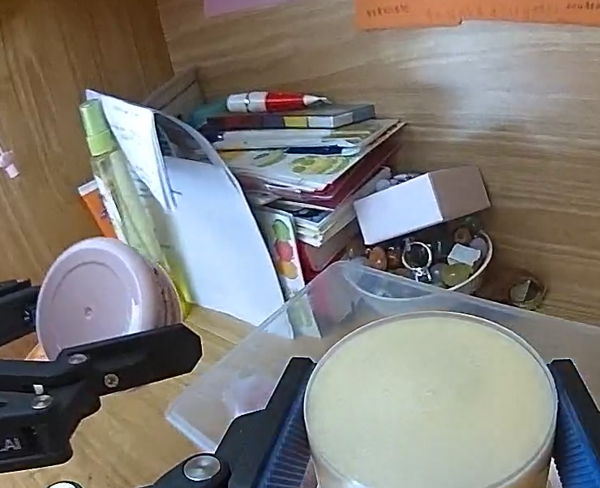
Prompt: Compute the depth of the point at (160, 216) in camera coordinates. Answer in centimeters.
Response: approximately 46.2 cm

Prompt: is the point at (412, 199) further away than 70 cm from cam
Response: no

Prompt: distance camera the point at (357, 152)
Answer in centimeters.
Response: approximately 34.5 cm

